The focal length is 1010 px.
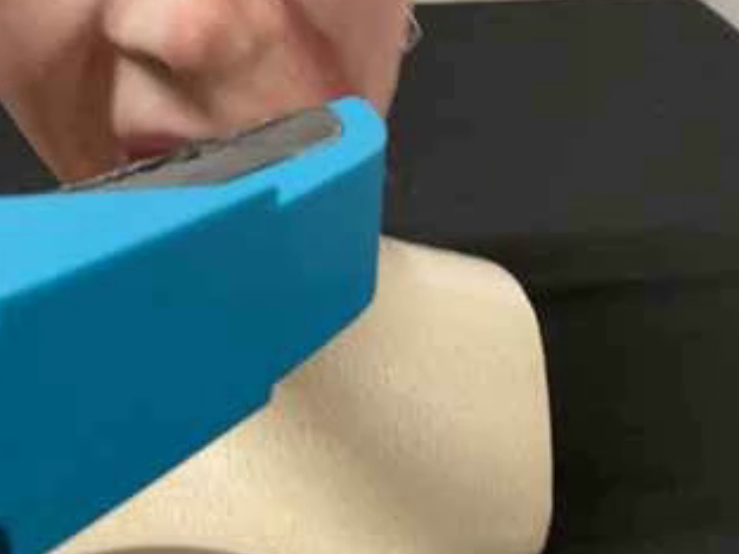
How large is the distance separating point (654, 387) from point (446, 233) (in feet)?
0.554

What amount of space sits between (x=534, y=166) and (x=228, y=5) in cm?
44.1

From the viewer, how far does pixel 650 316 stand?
0.483 m

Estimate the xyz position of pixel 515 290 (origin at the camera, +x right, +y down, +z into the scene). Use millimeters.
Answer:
(58, 5, 403)

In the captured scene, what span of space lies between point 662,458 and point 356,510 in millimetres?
133

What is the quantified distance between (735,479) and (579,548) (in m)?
0.071

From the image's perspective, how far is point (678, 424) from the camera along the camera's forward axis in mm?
416

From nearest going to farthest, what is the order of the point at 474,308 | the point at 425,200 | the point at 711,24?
the point at 474,308
the point at 425,200
the point at 711,24

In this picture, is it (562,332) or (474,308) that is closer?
(474,308)

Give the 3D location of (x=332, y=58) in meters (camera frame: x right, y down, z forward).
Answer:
(-0.008, -0.050, 0.234)

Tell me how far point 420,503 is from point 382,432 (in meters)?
0.028

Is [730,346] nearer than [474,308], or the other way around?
[474,308]

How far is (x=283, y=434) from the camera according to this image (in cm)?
34.5

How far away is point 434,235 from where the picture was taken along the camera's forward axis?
1.858 feet

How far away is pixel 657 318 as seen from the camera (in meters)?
0.481

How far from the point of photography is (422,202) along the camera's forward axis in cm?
60.0

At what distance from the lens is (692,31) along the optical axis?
807mm

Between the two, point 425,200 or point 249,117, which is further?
point 425,200

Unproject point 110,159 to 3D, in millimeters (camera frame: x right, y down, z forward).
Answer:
(-62, -28, 248)

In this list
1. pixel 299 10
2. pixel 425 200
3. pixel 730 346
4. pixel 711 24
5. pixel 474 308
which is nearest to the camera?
pixel 299 10

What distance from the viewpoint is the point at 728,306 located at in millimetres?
485

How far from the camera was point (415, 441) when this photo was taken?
0.350m

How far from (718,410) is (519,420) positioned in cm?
10.9
